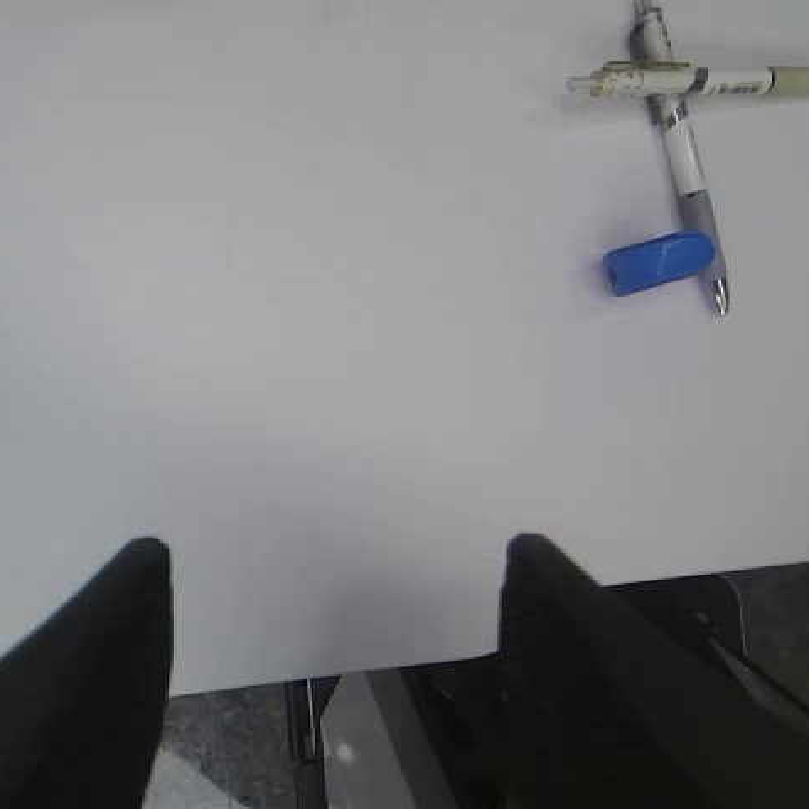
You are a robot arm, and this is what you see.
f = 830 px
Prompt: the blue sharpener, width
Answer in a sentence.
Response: I'd say 0.018 m.

